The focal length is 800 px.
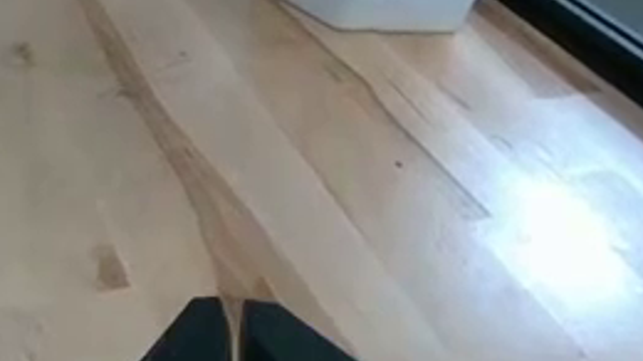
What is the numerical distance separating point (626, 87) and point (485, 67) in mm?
66

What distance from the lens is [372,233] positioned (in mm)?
294

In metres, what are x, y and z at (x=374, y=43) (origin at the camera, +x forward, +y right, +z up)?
(0.415, 0.025, 0.068)

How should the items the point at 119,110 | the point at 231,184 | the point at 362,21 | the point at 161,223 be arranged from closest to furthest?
1. the point at 161,223
2. the point at 231,184
3. the point at 119,110
4. the point at 362,21

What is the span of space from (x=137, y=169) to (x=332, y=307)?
0.092 metres

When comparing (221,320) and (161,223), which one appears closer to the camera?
(221,320)

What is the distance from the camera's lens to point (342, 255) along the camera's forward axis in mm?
281

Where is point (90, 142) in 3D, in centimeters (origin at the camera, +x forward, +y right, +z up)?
(30.3, -9.0, 1.5)

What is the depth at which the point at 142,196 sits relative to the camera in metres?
0.284

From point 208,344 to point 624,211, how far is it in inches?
11.11

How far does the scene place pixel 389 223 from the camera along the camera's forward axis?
0.300 metres

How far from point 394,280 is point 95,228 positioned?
10.2 centimetres

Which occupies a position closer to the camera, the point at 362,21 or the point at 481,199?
the point at 481,199

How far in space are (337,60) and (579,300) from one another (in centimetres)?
16.4

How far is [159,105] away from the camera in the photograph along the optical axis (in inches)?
13.14

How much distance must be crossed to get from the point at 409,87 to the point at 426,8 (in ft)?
0.202

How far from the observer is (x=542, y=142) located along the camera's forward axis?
0.370m

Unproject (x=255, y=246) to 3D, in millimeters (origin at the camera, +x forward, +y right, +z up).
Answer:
(276, -23, -22)

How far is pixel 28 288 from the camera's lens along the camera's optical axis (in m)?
0.237

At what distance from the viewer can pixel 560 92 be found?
1.344ft

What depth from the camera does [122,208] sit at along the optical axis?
0.903 ft

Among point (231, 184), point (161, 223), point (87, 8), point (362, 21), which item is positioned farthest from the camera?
point (362, 21)

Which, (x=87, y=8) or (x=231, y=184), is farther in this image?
(x=87, y=8)
